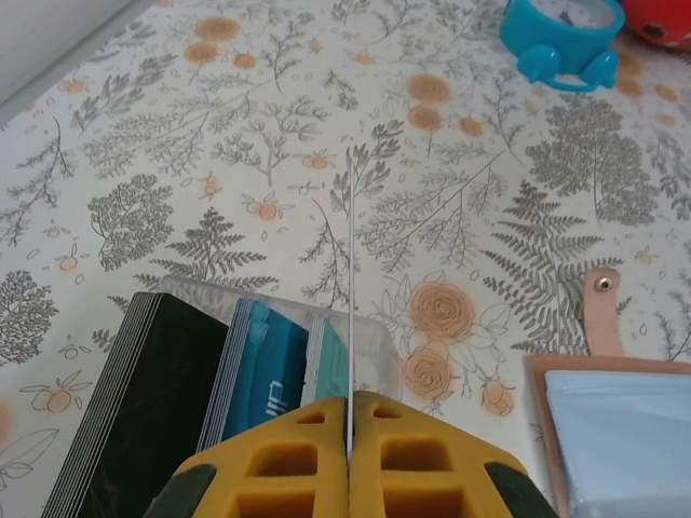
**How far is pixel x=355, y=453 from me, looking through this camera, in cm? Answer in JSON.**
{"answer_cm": 6.6}

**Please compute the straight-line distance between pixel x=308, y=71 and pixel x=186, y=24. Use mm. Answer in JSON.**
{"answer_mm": 128}

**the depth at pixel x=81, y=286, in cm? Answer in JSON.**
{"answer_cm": 24.2}

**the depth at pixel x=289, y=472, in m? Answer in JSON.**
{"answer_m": 0.073}

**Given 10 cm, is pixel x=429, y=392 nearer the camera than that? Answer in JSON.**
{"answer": false}

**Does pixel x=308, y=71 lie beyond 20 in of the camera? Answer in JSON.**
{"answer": false}

